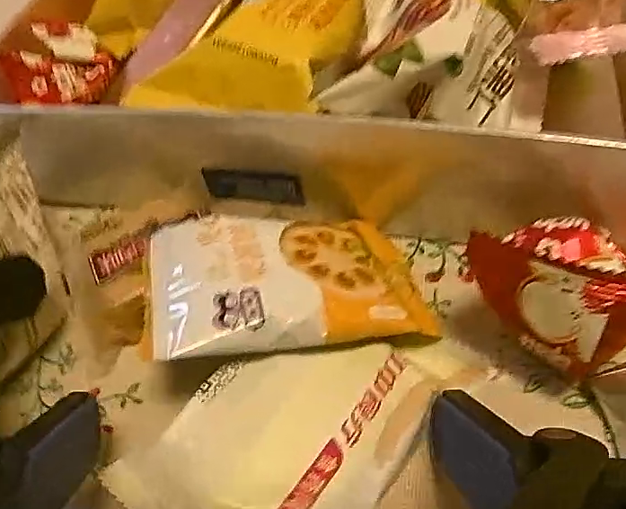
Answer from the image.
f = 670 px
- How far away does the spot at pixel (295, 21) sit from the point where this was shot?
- 214 millimetres
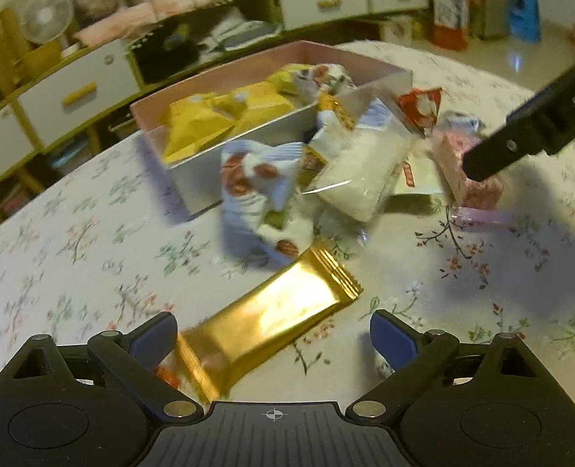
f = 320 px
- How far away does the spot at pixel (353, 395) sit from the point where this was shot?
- 142 millimetres
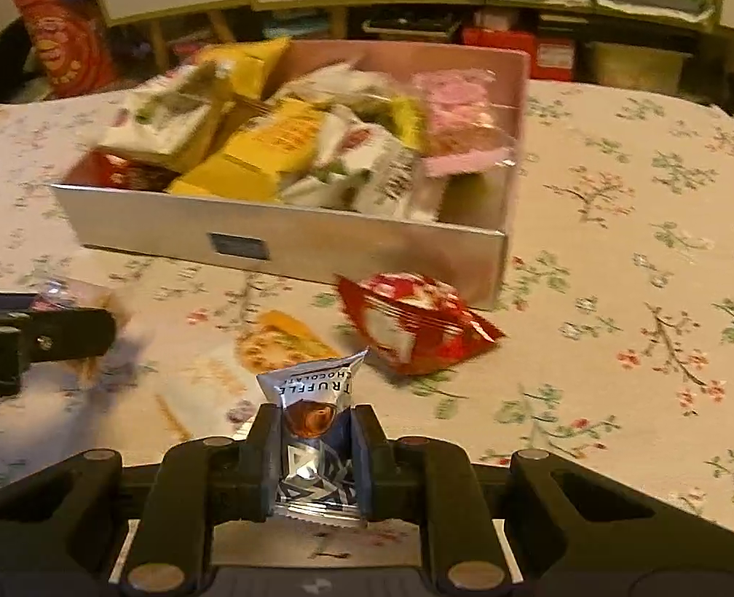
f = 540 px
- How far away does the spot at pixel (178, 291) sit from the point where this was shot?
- 268 millimetres
